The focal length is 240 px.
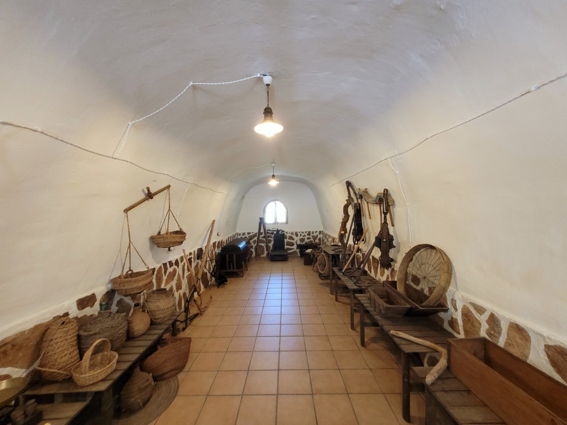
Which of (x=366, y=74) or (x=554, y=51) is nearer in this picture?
(x=554, y=51)

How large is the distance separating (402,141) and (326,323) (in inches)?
100

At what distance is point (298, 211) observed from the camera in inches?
321

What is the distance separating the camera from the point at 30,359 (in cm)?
157

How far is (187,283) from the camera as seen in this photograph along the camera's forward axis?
400cm

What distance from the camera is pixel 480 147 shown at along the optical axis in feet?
4.72

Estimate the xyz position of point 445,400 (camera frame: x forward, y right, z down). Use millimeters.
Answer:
(1330, 892, 1035)

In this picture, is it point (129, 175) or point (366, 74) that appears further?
point (129, 175)

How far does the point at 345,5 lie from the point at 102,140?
5.40ft

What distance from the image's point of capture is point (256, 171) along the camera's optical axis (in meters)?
5.54

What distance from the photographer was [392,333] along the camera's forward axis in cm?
199

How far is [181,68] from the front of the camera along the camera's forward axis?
1.50 m

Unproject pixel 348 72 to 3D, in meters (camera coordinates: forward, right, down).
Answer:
(1.67, 0.45, -0.97)

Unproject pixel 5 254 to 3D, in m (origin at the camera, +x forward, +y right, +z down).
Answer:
(1.31, -1.51, 0.23)

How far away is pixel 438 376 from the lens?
1510 mm

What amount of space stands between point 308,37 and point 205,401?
2.79 metres

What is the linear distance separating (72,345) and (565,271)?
2.92 metres

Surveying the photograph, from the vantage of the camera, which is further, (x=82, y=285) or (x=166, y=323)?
(x=166, y=323)

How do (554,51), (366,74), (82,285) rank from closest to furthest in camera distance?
(554,51) < (366,74) < (82,285)

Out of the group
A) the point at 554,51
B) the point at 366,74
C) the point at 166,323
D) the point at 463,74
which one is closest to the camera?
the point at 554,51

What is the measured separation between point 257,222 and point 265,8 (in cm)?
718

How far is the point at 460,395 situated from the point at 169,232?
2.95m

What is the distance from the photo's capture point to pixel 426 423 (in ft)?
4.94
